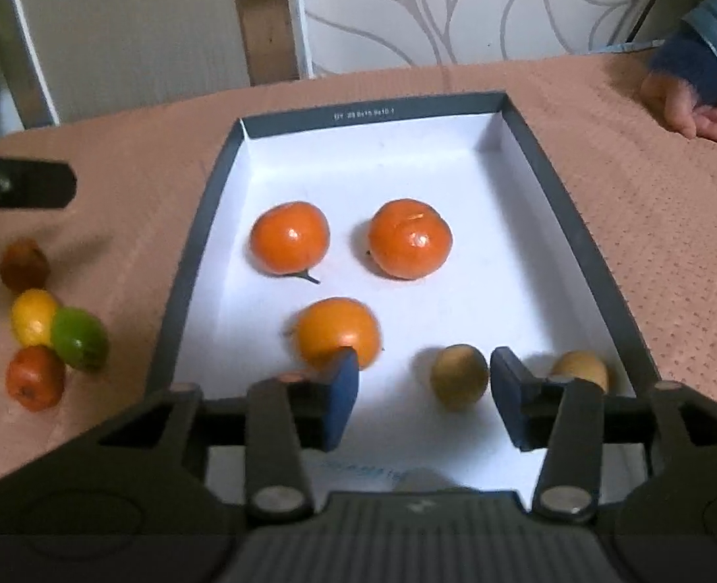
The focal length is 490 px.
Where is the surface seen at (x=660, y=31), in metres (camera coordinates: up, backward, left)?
(0.299, -0.430, -0.345)

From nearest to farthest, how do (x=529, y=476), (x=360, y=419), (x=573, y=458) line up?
(x=573, y=458), (x=529, y=476), (x=360, y=419)

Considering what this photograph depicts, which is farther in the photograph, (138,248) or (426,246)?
(138,248)

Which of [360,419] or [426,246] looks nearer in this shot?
[360,419]

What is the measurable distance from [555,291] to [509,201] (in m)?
0.072

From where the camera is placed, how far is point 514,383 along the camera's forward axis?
10.3cm

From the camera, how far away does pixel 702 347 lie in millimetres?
187

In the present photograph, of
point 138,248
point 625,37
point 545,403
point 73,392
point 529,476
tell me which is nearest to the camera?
point 545,403

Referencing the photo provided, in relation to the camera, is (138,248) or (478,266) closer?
(478,266)

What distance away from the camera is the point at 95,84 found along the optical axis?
0.490 metres

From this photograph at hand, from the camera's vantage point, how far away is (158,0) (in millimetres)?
422

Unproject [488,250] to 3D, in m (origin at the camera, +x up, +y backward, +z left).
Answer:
(0.021, -0.247, -0.067)

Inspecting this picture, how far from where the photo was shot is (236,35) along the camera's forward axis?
45.5 cm

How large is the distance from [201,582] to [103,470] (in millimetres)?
28

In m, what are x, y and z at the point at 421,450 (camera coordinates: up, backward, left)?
(-0.061, -0.179, -0.023)

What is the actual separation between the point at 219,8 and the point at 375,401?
0.436m

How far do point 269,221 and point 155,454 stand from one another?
6.76 inches

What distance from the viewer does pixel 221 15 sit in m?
0.438

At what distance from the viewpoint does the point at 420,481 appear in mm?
170

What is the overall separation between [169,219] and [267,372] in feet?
0.478

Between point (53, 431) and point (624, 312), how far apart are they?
258 millimetres

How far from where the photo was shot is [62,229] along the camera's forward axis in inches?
12.20

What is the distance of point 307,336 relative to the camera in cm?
19.0
